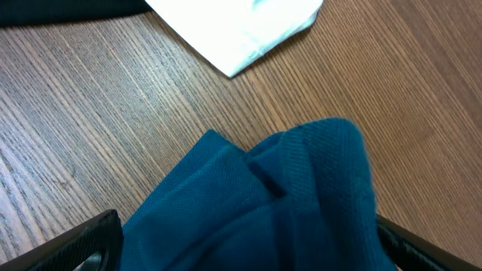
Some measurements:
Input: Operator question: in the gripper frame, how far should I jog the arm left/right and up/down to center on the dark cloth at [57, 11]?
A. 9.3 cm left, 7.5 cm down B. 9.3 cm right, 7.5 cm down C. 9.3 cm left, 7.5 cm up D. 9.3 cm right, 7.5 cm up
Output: C. 9.3 cm left, 7.5 cm up
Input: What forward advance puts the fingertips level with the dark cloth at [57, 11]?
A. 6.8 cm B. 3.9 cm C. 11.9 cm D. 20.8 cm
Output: A. 6.8 cm
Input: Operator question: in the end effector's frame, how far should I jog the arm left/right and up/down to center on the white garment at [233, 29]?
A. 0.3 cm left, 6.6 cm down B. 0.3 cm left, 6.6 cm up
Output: B. 0.3 cm left, 6.6 cm up
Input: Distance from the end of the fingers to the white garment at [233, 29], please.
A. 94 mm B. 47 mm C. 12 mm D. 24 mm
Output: A. 94 mm
